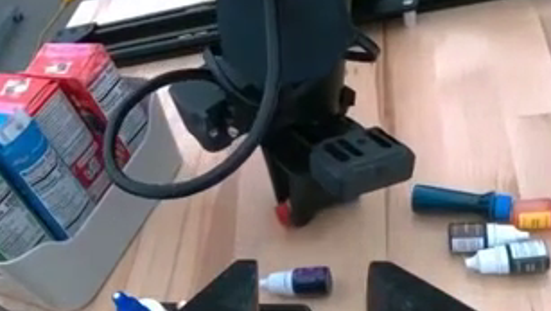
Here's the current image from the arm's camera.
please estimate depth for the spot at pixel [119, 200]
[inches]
18.0 inches
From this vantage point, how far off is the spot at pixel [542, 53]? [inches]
19.8 inches
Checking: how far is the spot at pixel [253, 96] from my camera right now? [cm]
33.1 centimeters
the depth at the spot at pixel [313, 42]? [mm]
270 millimeters
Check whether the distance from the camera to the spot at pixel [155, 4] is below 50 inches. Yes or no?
yes
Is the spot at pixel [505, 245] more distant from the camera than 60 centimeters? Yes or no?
no
